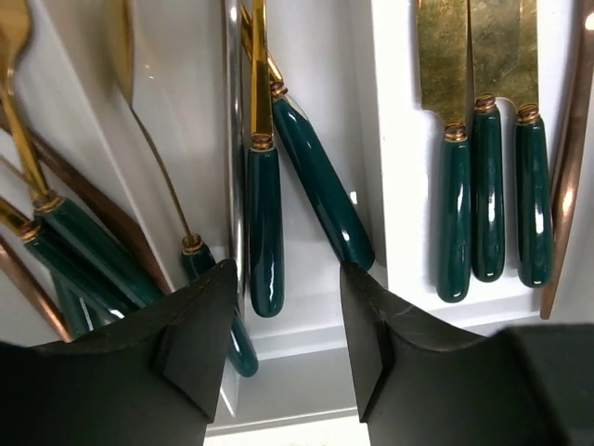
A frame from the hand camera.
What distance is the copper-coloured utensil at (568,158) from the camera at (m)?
Roughly 0.142 m.
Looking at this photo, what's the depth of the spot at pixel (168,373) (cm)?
7.7 cm from the camera.
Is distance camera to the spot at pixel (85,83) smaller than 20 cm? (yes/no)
Yes.
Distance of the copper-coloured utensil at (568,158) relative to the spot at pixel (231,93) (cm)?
Approximately 13.2 cm.
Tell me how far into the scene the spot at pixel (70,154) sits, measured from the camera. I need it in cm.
I'd say 13.5 cm.
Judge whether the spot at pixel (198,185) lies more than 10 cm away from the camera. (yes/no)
Yes.
